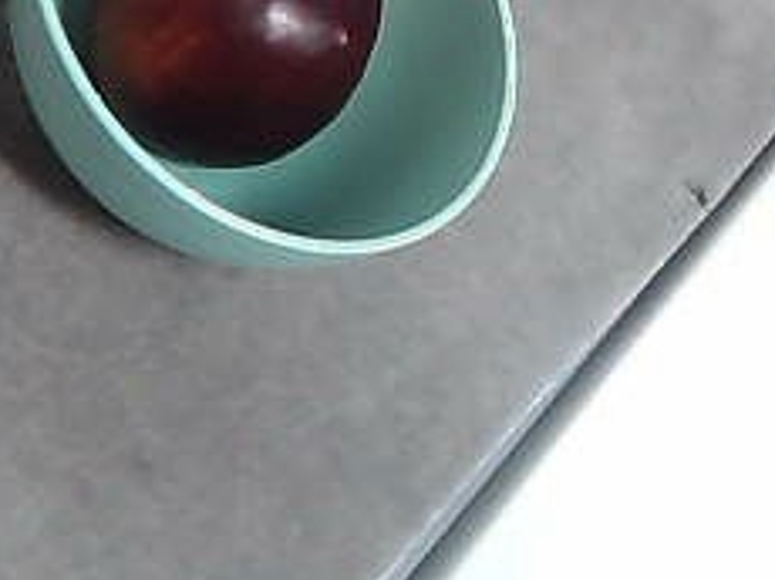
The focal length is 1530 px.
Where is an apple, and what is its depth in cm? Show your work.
Location: (237, 18)
Edges: (97, 1), (373, 47)
Apparent size = sqrt((373 - 97)^2 + (47 - 1)^2) = 280 px
Physical size ≈ 6.1 cm
Depth = focal length * physical size / apparent size = 1530 * 6.1 / 280 = 33.3 cm
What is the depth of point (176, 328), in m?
0.358
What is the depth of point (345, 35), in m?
0.328
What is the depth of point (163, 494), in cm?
34.4
